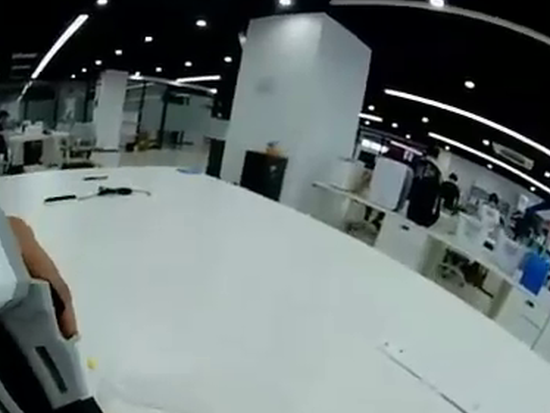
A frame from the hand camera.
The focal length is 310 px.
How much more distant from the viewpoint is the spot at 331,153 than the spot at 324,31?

490mm

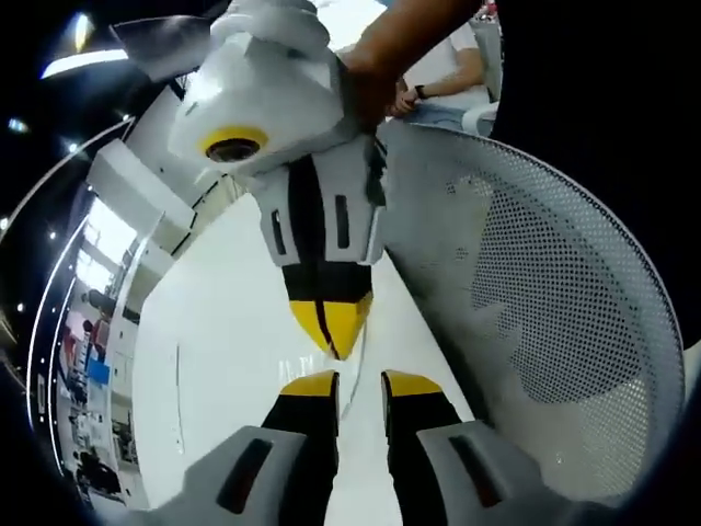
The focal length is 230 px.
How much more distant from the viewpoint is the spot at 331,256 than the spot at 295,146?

27mm

